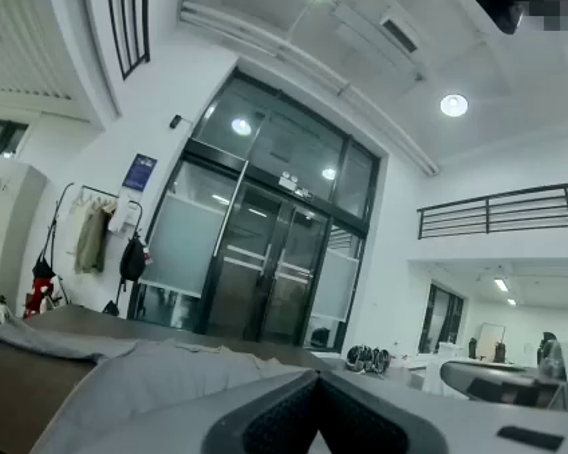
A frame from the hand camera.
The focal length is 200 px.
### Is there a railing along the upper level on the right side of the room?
Yes, a dark railing runs along the upper level on the right.

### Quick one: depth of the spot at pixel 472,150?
3.47 m

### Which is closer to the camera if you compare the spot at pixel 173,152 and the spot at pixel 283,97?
the spot at pixel 173,152

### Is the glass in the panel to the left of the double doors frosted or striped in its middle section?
Frosted

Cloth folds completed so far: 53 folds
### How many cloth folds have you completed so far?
I have completed 53 folds so far.

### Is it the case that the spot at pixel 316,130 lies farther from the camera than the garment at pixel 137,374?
yes

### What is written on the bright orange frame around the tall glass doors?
The frame around the tall glass doors is dark, not bright orange.

